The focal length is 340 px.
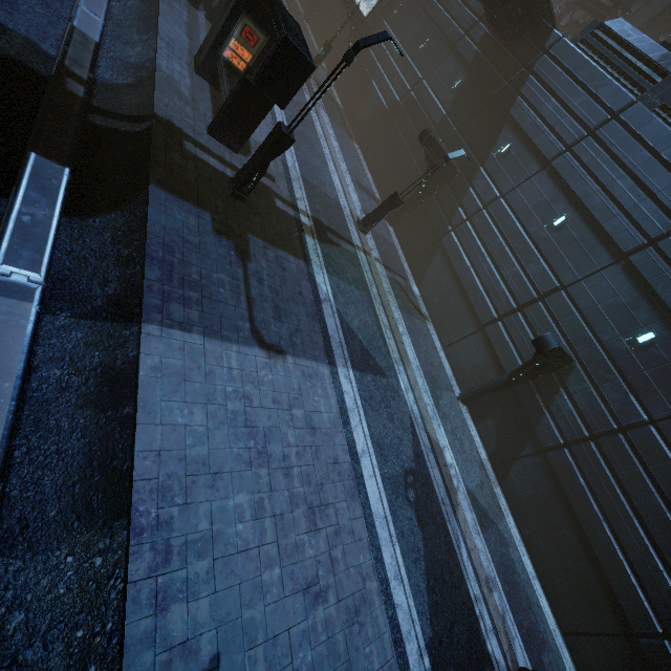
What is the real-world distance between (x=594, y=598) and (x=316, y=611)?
482 inches

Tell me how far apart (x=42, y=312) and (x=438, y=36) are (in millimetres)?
29045

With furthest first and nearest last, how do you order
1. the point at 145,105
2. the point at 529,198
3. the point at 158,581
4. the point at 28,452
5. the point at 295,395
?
the point at 529,198 > the point at 145,105 > the point at 295,395 > the point at 28,452 > the point at 158,581

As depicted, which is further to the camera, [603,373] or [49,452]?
[603,373]

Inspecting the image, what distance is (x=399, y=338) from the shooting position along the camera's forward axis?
46.9ft

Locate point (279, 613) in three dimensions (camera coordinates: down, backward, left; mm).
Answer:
(4544, -5477, 916)

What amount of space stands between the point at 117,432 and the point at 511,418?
49.4 feet

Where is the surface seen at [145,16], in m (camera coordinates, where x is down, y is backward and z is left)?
(-11.82, -12.42, 7.05)

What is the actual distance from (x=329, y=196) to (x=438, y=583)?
1540cm

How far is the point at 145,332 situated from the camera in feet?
19.9

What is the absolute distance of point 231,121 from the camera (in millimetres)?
10578

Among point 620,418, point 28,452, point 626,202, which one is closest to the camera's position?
point 28,452

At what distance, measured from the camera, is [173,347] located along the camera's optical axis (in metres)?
6.34

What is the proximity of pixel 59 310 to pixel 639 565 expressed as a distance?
18.1 metres

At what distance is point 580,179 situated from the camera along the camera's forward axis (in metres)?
15.0

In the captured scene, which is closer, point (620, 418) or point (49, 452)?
point (49, 452)

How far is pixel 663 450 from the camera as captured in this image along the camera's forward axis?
37.8 feet

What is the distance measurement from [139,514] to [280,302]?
19.5ft

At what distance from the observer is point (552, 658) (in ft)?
36.3

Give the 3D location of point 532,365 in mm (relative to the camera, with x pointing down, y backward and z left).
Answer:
(1186, -13320, -7805)

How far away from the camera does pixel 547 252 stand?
15.5 meters

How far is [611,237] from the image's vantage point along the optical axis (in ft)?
45.3

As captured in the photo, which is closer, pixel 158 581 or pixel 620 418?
pixel 158 581
